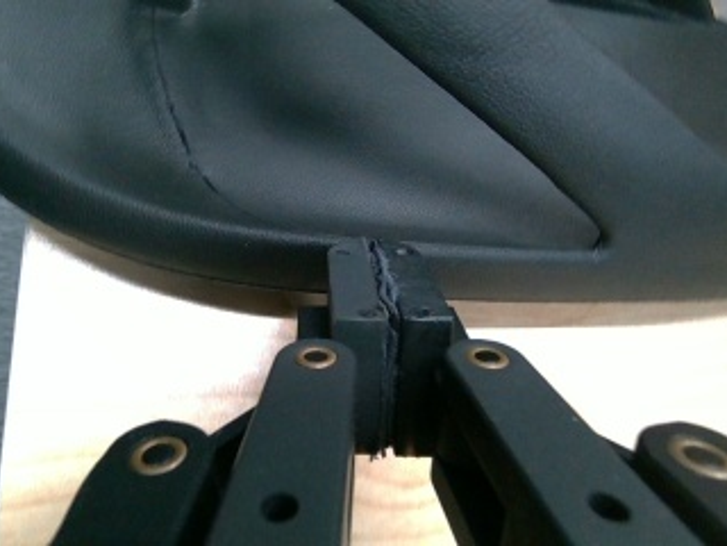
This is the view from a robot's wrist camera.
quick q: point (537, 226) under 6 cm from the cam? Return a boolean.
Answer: false
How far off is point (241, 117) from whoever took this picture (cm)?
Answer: 12.3 cm.
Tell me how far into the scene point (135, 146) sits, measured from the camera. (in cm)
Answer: About 10.6 cm.
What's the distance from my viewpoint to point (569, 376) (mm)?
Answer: 142 mm, roughly.
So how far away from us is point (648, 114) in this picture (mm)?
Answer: Around 101 mm.
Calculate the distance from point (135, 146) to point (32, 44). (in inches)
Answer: 1.4 in
